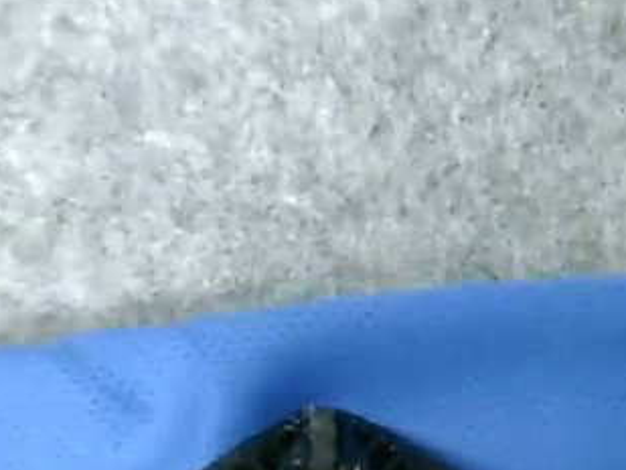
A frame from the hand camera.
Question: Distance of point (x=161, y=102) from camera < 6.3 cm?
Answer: No

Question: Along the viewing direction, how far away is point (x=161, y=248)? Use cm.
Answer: Approx. 12.7 cm

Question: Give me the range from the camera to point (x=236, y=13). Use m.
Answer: Approx. 0.128 m

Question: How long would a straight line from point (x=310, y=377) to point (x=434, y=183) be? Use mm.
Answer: Approx. 32 mm

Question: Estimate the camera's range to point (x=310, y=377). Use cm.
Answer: Approx. 12.2 cm

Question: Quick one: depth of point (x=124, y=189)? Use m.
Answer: Approx. 0.127 m

